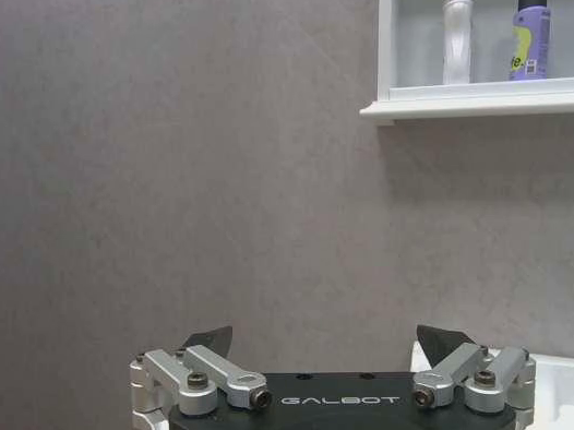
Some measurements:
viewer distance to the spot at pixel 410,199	70.7 centimetres
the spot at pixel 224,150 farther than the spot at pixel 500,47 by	19.5 centimetres
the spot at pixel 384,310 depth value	74.5 centimetres
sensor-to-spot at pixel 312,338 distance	80.4 centimetres
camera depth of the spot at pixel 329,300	78.3 centimetres
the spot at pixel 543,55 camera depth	55.1 centimetres
